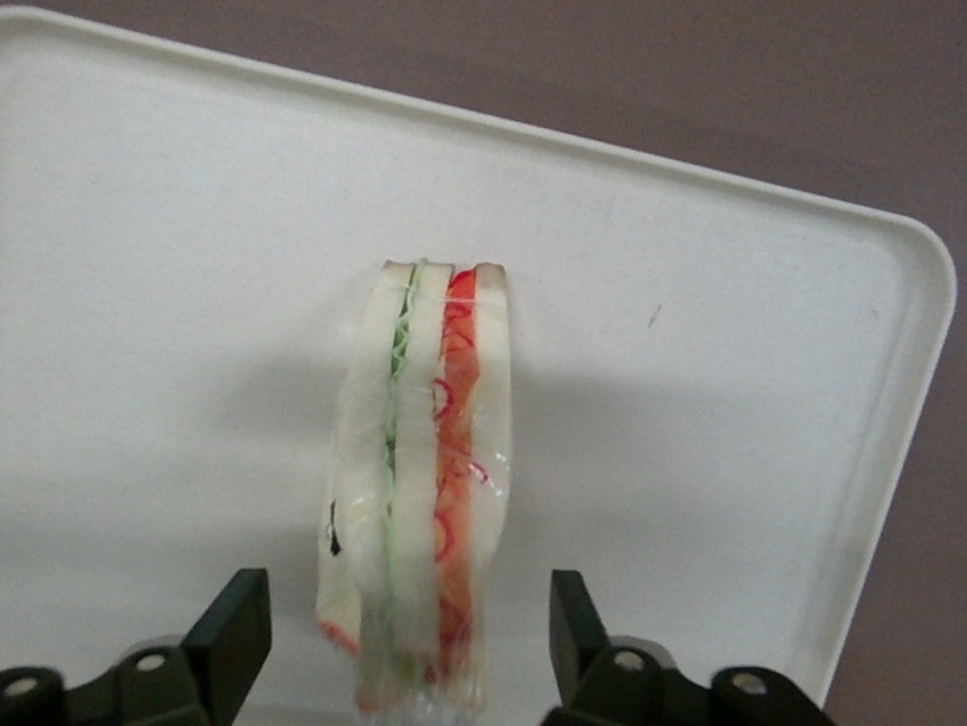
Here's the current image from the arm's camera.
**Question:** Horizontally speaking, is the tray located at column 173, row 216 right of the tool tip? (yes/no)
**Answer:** No

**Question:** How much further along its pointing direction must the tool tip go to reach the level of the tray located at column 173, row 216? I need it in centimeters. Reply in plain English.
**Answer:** The approach depth from the fingertips to the tray located at column 173, row 216 is about 7.5 cm.

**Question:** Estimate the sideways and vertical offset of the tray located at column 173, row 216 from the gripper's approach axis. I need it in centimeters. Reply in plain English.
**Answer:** To line the gripper up with the tray located at column 173, row 216 in its own frame, it should move 8.9 cm left and 10.4 cm up.

